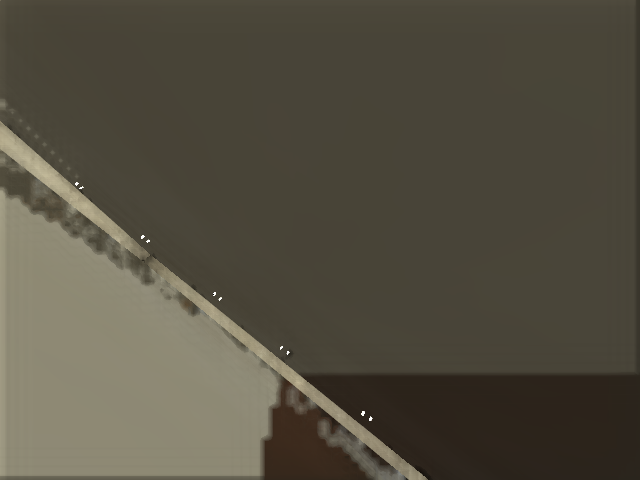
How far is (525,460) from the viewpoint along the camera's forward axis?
142mm

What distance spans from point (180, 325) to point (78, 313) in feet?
0.41

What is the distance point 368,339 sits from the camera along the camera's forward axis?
0.499 ft

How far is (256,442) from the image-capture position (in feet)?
0.23

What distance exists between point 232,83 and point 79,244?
17.1cm

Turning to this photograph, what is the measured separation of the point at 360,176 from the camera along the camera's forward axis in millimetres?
60

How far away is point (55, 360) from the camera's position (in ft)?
0.12

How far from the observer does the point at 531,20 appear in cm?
2.8

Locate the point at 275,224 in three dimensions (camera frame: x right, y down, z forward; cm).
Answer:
(-1.9, -0.6, 11.0)

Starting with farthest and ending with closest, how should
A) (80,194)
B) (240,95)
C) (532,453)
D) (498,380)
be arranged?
(80,194) > (532,453) > (498,380) > (240,95)

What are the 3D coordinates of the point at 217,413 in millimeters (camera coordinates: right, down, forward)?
(-26, 45, 68)

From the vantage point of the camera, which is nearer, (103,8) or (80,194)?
(103,8)

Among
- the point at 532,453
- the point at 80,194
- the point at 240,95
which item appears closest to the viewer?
the point at 240,95

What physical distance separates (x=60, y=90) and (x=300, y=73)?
19.3 cm

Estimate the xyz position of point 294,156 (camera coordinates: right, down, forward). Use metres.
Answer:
(-0.007, -0.022, 0.069)

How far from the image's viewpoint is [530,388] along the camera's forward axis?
0.275 feet

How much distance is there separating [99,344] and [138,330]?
0.116 ft

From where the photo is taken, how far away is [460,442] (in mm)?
209

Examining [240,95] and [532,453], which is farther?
[532,453]

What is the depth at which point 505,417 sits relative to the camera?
4.50 inches

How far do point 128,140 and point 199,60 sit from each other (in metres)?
0.12

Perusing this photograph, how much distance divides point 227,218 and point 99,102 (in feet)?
0.27
